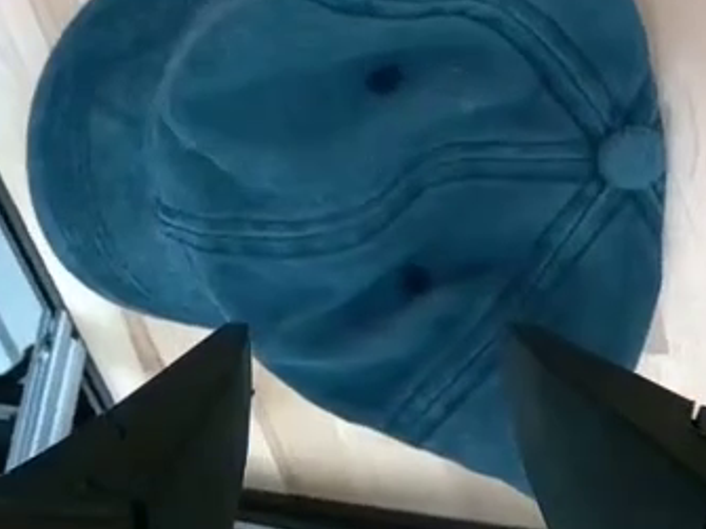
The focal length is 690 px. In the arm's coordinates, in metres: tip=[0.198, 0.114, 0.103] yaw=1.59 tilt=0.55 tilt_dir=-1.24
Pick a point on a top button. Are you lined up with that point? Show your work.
Top button: at (633, 148)
Spot straight below the gripper: (549, 157)
Gap right in the image ≈ 0.019 m
Gap up in the image ≈ 0.005 m
Image right, in the arm's axes = (cos(yaw), sin(yaw)) = (cos(1.59), sin(1.59)) = (-0.019, 1.000)
Image up, in the arm's axes = (-sin(yaw), cos(yaw)) = (-1.000, -0.019)
Move = gap right × image right + gap up × image up = 0.019 × (-0.019, 1.000) + 0.005 × (-1.000, -0.019) = (-0.005, 0.019) m
New position = tip + move = (0.198, 0.114) + (-0.005, 0.019) = (0.193, 0.133) m
Distance to move = √((-0.005)² + 0.019²) = 0.01965 m
Lined up (within 0.02 m)? 0.01965 < 0.02, so yes
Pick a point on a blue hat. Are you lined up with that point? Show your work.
Blue hat: at (346, 161)
Spot straight below the gripper: (549, 157)
Gap right in the image ≈ -0.044 m
Gap up in the image ≈ 0.001 m
Image right, in the arm's axes = (cos(yaw), sin(yaw)) = (cos(1.59), sin(1.59)) = (-0.019, 1.000)
Image up, in the arm's axes = (-sin(yaw), cos(yaw)) = (-1.000, -0.019)
Move = gap right × image right + gap up × image up = -0.044 × (-0.019, 1.000) + 0.001 × (-1.000, -0.019) = (0.000, -0.044) m
New position = tip + move = (0.198, 0.114) + (0.000, -0.044) = (0.198, 0.070) m
Distance to move = √(0.000² + (-0.044)²) = 0.044 m
Lined up (within 0.02 m)? 0.044 ≥ 0.02, so no
